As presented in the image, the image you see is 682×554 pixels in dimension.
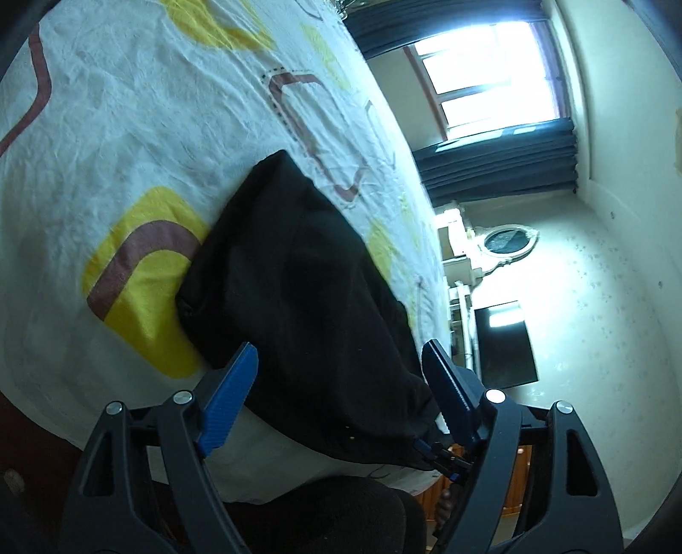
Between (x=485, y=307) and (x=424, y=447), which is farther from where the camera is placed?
(x=485, y=307)

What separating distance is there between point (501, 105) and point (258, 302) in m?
3.843

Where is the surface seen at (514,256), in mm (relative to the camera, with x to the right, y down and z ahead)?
(2118, -229, 2696)

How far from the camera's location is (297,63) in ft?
1.030

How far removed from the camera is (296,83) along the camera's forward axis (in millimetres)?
295

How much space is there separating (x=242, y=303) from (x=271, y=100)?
23.1cm

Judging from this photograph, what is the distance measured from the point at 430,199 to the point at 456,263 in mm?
1220

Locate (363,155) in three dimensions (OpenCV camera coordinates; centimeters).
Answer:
(4.8, -24.6, 50.0)

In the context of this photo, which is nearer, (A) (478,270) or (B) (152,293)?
(B) (152,293)

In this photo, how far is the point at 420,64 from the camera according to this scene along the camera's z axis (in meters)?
2.228

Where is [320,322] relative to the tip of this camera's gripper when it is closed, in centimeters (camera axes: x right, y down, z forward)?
(-1.4, -0.2, 5.2)

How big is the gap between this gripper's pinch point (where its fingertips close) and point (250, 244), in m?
0.076

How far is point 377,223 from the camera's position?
46.5cm

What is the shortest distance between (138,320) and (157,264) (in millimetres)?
30

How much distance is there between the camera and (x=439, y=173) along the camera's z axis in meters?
3.072

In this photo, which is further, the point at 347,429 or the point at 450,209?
the point at 450,209

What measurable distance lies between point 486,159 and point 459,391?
11.864 ft

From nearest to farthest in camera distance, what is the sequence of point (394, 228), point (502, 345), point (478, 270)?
1. point (394, 228)
2. point (502, 345)
3. point (478, 270)

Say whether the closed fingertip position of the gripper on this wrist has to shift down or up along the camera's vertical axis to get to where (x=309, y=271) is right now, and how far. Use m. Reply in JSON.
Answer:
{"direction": "up", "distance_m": 0.038}

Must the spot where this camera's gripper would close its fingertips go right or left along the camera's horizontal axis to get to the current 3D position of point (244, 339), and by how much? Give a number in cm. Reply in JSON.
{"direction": "left", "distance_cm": 4.9}

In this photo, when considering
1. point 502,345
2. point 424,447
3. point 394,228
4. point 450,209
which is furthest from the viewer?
point 450,209

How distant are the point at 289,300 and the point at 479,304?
9.506ft

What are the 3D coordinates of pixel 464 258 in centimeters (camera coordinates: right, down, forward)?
(129.8, -17.5, 254.0)

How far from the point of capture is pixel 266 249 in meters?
0.157

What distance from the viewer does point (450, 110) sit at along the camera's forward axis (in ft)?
8.777

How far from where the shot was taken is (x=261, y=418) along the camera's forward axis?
14.5 centimetres

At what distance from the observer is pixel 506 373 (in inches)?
67.64
